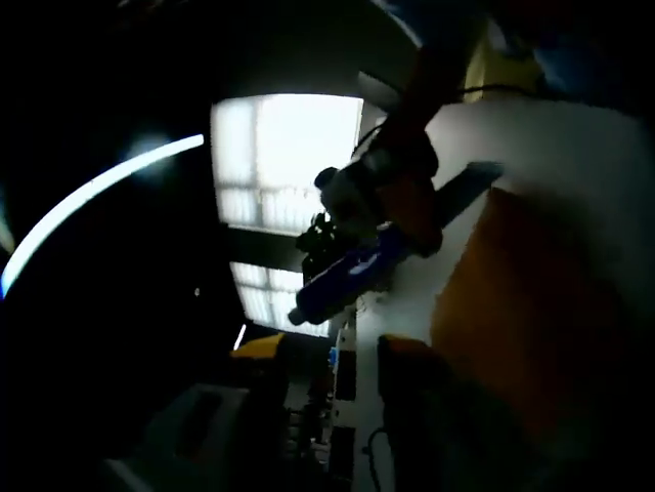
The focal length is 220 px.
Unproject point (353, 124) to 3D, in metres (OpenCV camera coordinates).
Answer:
(0.218, -1.314, 2.107)

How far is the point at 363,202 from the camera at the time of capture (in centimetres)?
21.2

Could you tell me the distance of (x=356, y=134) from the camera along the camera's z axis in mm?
2169

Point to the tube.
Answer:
(348,275)

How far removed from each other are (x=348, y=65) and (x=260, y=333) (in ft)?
16.78

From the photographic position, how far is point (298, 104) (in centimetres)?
201.2

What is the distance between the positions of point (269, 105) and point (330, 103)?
706mm

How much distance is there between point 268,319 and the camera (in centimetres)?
413.9

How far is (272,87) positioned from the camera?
190.0cm

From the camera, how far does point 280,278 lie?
340.8 centimetres

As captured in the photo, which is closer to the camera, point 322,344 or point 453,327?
point 453,327

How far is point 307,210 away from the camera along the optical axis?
9.019 ft

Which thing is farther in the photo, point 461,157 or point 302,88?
point 302,88

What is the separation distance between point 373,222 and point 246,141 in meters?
2.67

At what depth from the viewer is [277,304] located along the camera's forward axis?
3.82 m

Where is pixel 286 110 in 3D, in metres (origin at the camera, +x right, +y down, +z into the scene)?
(-0.544, -1.519, 2.064)

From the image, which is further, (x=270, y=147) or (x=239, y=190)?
(x=239, y=190)

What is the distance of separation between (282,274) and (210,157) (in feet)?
6.87
